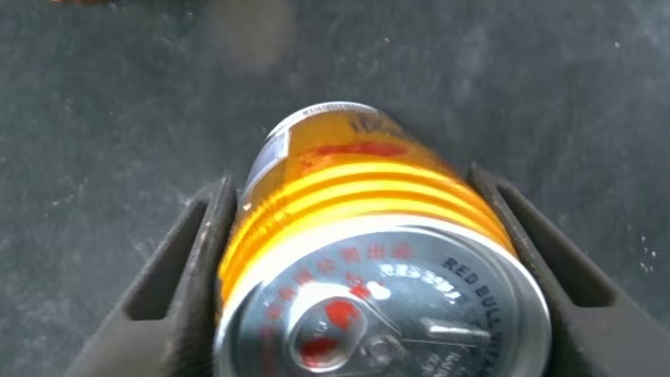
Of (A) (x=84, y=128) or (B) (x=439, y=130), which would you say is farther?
(B) (x=439, y=130)

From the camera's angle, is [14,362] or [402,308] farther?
[14,362]

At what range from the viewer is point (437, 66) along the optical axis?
169 mm

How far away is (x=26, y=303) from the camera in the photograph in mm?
149

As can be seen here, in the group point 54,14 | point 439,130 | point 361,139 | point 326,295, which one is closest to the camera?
point 326,295

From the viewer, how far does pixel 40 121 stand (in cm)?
14.2

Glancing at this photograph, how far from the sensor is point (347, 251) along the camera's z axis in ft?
0.222

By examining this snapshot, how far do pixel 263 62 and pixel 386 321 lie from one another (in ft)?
0.374

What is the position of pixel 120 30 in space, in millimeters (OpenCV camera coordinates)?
(-76, -56, 144)

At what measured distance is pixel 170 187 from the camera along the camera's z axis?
15.4 centimetres

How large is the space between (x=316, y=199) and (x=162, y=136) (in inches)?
3.99

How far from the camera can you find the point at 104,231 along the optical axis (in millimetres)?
151

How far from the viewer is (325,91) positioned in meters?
0.162

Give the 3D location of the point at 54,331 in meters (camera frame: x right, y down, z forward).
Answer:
(-0.108, 0.055, 0.152)

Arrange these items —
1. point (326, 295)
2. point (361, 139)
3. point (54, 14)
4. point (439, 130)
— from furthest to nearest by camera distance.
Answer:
point (439, 130)
point (54, 14)
point (361, 139)
point (326, 295)

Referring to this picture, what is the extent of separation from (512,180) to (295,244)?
0.144 meters

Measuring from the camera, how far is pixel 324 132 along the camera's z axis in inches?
3.88

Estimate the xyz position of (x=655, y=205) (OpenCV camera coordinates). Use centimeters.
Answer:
(15.1, 0.8, 20.1)

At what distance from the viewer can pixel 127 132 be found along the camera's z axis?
149 mm

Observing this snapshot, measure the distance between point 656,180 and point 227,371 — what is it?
21.4 cm

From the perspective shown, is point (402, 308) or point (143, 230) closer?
point (402, 308)

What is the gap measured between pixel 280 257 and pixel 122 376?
0.032 m
